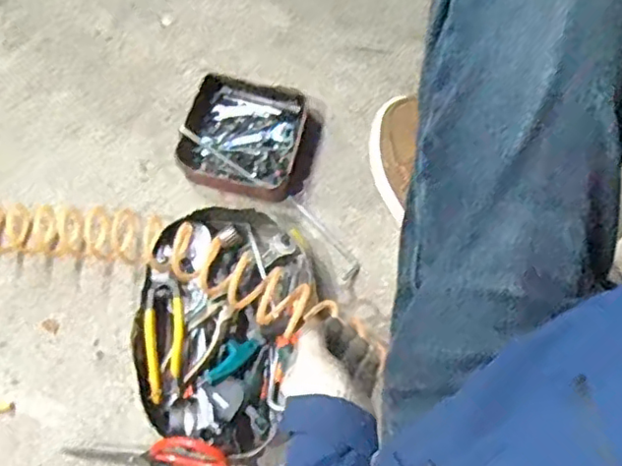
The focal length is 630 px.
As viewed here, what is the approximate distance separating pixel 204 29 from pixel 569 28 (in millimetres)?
649

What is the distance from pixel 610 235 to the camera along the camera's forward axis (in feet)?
1.467

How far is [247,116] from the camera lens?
0.888 metres

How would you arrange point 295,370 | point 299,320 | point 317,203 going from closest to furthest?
point 295,370
point 299,320
point 317,203

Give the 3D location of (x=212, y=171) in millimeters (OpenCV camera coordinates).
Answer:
(-137, -85, 865)

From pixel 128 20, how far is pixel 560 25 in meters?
0.726

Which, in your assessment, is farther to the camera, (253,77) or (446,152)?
(253,77)

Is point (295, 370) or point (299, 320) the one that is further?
point (299, 320)

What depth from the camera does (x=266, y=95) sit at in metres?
0.885

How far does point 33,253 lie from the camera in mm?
819

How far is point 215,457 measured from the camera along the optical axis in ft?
2.402

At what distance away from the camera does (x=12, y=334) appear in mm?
839

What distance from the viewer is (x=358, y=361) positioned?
25.14 inches

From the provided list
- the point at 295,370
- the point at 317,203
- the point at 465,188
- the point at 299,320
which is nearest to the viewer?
the point at 465,188

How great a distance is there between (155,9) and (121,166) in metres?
0.243

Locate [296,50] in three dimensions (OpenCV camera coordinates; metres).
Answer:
(-0.021, -0.267, 0.918)

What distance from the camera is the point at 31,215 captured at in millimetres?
843

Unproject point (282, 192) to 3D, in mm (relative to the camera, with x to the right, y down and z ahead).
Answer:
(-39, -56, 863)

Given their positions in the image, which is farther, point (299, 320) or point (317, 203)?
point (317, 203)

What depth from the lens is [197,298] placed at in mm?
821

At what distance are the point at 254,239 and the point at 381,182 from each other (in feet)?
0.638

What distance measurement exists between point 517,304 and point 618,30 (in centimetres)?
18.9

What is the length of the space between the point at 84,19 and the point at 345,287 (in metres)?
0.555
